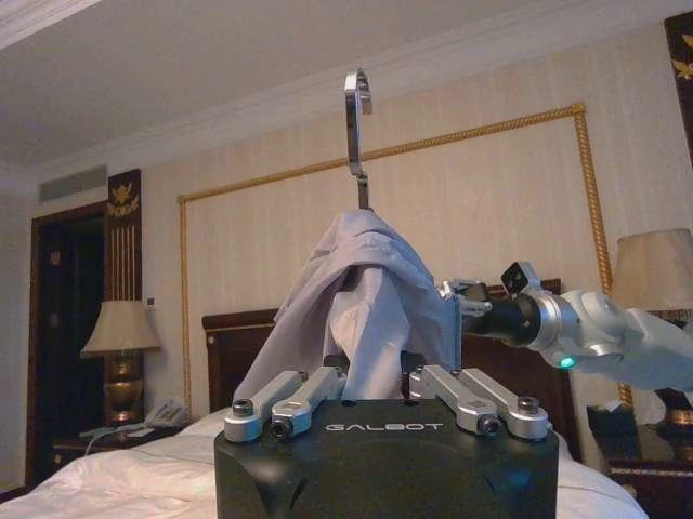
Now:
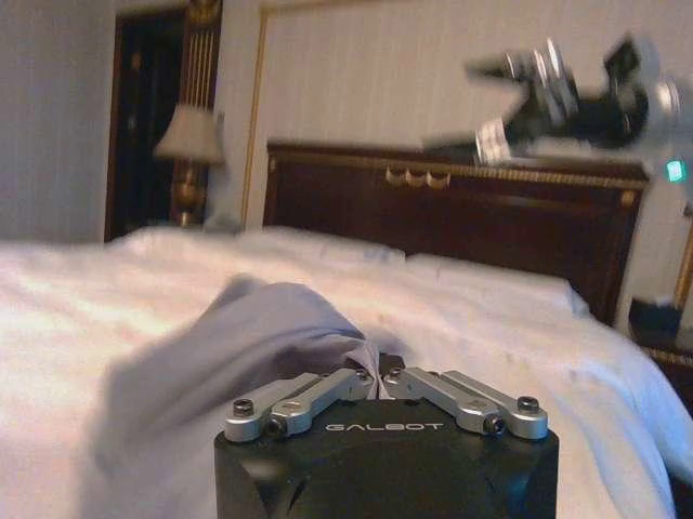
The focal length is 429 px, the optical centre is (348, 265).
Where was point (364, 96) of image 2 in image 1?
[290, 262]
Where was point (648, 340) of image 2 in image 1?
[612, 458]
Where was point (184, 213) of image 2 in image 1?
[122, 413]
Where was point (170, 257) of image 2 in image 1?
[112, 490]
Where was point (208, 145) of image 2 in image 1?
[140, 332]
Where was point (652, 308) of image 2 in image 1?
[605, 413]
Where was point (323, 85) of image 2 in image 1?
[249, 258]
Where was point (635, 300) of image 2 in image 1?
[588, 408]
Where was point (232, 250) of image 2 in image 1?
[182, 465]
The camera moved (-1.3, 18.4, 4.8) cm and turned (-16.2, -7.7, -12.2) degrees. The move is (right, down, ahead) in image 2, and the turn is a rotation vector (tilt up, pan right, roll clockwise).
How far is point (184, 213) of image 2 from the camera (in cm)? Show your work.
Same point in image 1: (122, 413)
Lens distortion: small
With the camera's turn undone = (122, 413) rotated by (16.2, 7.7, 12.2) degrees = (187, 243)
Parallax in y = 243 - 213 = 30 px
Pixels from centre = 243 - 265 = -22 px
Depth = (focal length * move down - pixels from centre * move ahead) / parallax = (429 * 18.4 - (-22) * 4.8) / 30 = (7893.6 - (-105.6)) / 30 = 7999.2 / 30 = 266.6 cm
